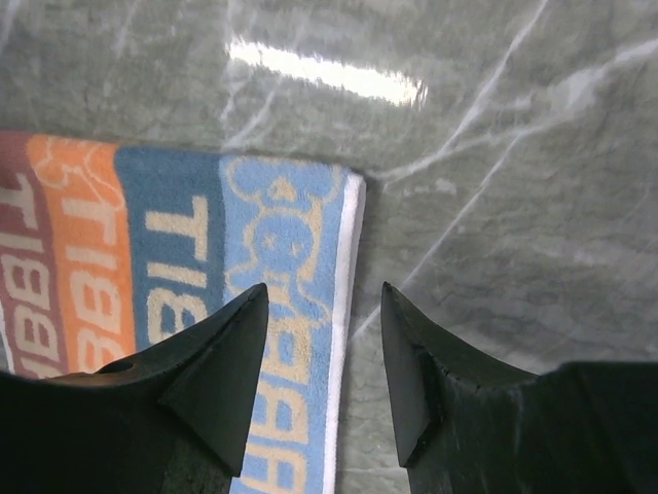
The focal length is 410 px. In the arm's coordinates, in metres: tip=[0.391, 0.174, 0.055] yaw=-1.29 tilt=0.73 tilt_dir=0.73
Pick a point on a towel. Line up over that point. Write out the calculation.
Towel: at (126, 242)
Spot straight below the gripper: (352, 271)
Gap right in the picture ≈ -0.130 m
Gap up in the picture ≈ 0.002 m
Picture right, in the arm's axes = (cos(yaw), sin(yaw)) = (cos(-1.29), sin(-1.29)) = (0.277, -0.961)
Picture up, in the arm's axes = (-sin(yaw), cos(yaw)) = (0.961, 0.277)
Move = gap right * picture right + gap up * picture up = -0.130 * (0.277, -0.961) + 0.002 * (0.961, 0.277) = (-0.034, 0.125) m
Target = tip + move = (0.391, 0.174) + (-0.034, 0.125) = (0.357, 0.299) m
Distance to move = sqrt((-0.034)^2 + 0.125^2) = 0.130 m
Lined up before the move (within 0.02 m)? 0.130 >= 0.02, so no
